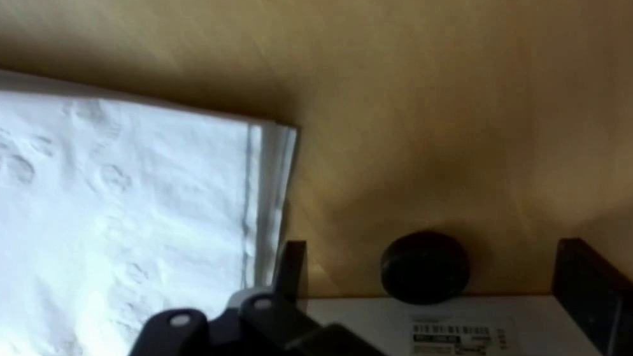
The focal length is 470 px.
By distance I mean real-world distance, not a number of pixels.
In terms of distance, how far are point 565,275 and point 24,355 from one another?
8.74 inches

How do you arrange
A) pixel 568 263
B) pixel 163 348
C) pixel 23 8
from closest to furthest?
pixel 163 348 < pixel 23 8 < pixel 568 263

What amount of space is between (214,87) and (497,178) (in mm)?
85

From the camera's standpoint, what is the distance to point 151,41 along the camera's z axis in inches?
4.87

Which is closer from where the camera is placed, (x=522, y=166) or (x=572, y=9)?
(x=572, y=9)

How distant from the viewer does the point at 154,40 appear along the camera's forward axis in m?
0.123

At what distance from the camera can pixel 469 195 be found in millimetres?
142

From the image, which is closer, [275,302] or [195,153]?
[275,302]

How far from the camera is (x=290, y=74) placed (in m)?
0.124

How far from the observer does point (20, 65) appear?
13.3 cm

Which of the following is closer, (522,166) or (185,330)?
(185,330)

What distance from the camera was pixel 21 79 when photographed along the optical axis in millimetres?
133

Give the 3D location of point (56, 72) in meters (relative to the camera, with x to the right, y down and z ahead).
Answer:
(-0.070, -0.029, 0.133)

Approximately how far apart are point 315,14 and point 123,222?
93 mm

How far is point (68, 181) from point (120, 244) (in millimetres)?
28

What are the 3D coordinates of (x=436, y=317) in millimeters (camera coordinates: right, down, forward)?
(43, 50, 165)

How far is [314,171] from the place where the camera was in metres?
0.143

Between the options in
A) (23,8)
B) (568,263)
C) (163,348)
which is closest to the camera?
(163,348)

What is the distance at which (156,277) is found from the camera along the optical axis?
0.566ft

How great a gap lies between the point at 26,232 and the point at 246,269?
74 millimetres

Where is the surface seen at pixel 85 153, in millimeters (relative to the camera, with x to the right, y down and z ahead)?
(-67, -7, 141)

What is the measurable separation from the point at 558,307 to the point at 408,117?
0.095m

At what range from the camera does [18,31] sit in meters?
0.127
